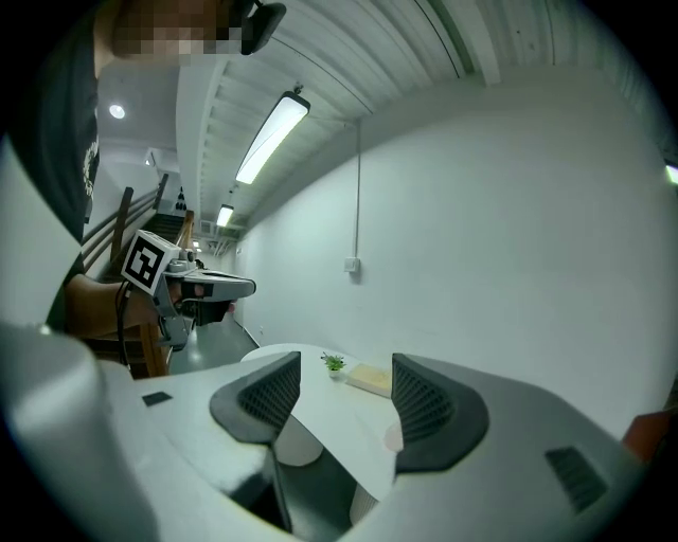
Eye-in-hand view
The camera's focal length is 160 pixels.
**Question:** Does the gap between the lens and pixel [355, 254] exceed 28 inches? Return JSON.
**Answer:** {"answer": true}

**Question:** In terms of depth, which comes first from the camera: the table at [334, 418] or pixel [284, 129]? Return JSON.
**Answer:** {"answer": "table at [334, 418]"}

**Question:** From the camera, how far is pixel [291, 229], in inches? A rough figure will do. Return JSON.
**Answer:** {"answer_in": 64}

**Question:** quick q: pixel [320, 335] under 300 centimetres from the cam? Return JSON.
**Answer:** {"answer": true}

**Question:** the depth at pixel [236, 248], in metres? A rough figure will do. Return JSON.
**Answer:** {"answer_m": 3.85}

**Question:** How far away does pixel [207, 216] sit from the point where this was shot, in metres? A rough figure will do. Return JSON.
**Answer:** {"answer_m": 3.00}

